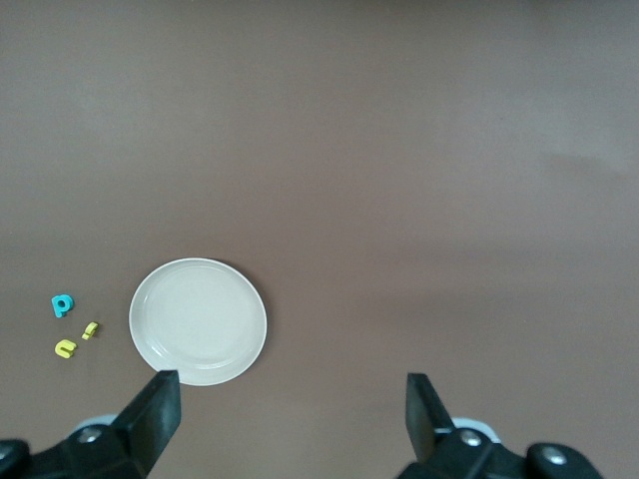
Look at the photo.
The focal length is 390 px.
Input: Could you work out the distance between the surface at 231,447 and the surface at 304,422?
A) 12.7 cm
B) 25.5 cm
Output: A)
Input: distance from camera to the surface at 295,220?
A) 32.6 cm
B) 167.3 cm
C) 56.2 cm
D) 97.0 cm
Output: C)
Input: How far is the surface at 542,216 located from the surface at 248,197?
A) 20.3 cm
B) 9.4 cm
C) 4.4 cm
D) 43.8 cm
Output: D)
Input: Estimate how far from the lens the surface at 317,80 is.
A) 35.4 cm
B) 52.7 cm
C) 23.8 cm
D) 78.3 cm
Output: B)
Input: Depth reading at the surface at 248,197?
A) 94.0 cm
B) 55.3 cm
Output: B)
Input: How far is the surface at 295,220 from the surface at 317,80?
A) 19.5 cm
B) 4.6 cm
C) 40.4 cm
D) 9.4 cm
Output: A)
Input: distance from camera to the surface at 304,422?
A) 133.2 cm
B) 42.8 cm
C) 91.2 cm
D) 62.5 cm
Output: D)
